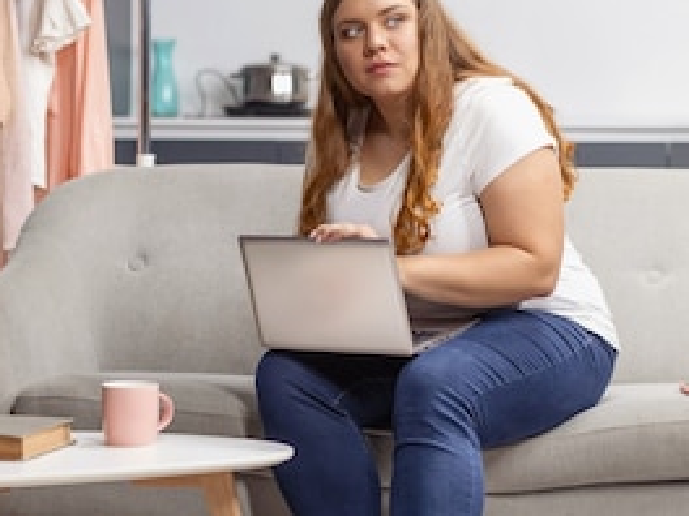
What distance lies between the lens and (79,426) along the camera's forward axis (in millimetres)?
3430

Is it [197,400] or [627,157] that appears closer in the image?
[197,400]

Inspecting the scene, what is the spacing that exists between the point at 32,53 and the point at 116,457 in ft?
6.71

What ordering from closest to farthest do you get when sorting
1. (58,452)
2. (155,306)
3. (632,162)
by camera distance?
(58,452), (155,306), (632,162)

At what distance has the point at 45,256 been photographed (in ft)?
12.6

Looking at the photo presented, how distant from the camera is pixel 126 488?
3.43 m

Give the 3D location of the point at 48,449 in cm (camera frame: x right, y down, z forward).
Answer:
(-37, 24, 292)

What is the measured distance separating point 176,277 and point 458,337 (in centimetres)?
79

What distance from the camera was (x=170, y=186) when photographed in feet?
13.2

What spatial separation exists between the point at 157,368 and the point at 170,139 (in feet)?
7.39

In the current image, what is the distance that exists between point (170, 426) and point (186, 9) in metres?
3.80

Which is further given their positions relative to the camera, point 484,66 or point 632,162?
point 632,162

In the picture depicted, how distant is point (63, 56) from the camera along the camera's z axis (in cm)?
491

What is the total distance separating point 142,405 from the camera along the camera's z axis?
9.84ft

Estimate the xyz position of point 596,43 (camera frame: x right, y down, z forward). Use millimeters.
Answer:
(745, -637, 6968)

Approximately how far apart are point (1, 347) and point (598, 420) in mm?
899

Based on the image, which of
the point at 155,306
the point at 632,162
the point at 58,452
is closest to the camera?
the point at 58,452

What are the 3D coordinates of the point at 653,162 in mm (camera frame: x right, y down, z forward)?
(801, -247, 6104)

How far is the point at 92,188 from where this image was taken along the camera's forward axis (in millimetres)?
4032

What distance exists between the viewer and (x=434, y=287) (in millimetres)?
3209

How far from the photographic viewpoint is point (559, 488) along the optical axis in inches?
132

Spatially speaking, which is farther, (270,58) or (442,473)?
(270,58)

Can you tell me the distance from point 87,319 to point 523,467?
899mm
